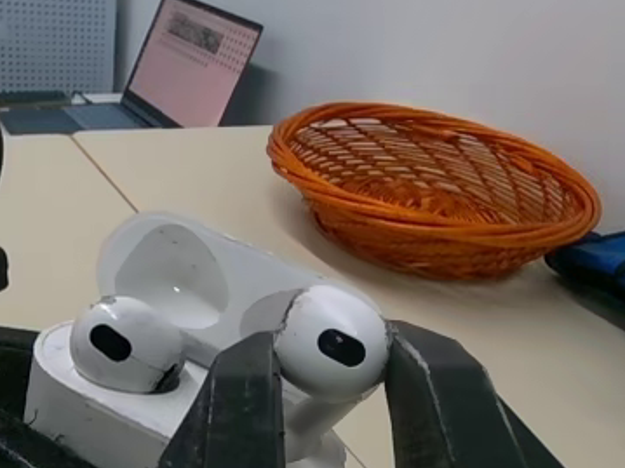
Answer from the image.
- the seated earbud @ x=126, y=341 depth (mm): 113
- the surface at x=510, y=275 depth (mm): 602
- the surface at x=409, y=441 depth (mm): 79
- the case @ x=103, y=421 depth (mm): 108
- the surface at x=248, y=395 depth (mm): 75
